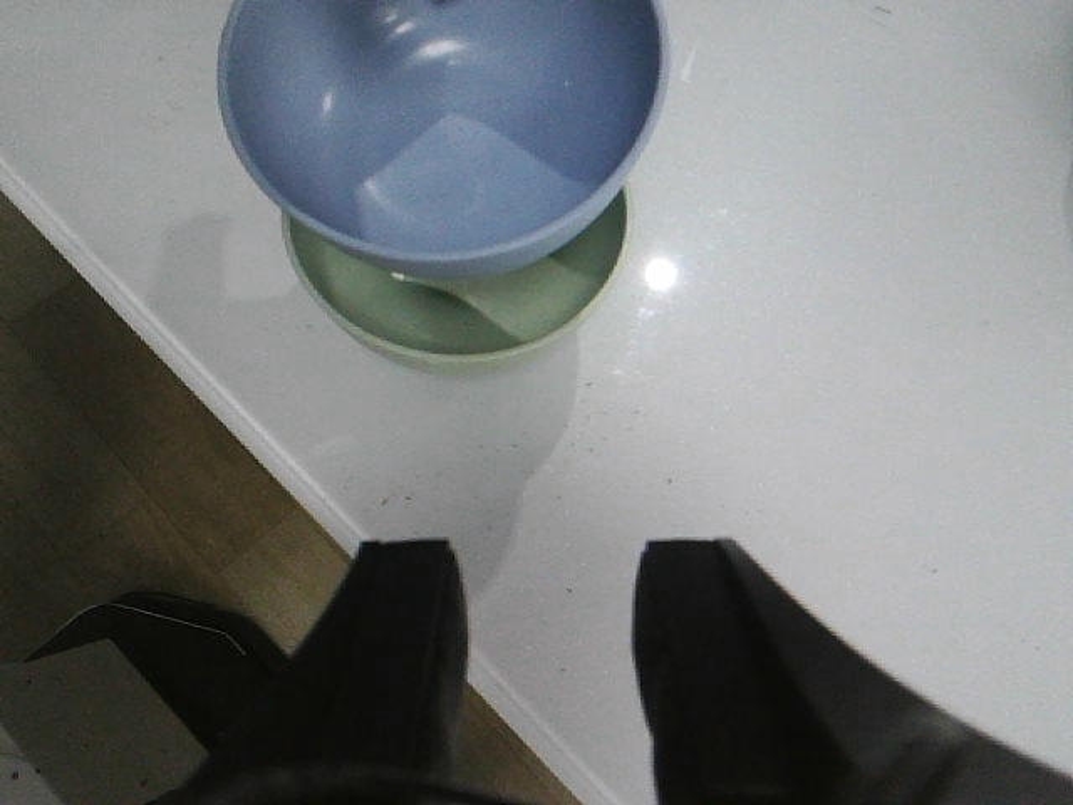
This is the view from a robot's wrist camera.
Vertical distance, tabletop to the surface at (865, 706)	24.4 cm
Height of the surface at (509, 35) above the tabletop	8.1 cm
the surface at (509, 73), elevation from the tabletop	7.0 cm
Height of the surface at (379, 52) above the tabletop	7.7 cm
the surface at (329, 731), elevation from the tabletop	23.8 cm
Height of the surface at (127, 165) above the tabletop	0.0 cm
